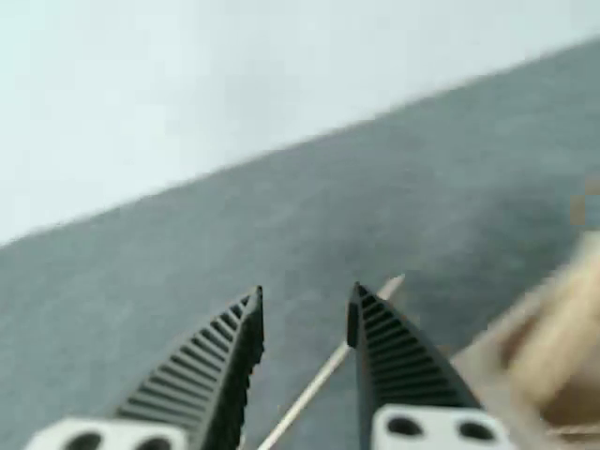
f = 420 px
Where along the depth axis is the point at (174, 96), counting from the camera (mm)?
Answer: Somewhere near 352 mm.
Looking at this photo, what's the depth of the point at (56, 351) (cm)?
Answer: It's roughly 34.4 cm from the lens.
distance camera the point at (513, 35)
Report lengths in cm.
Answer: 46.1 cm.
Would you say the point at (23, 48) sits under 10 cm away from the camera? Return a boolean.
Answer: false
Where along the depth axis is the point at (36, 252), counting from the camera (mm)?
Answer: Maybe 392 mm.
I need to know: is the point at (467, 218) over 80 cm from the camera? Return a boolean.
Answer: false
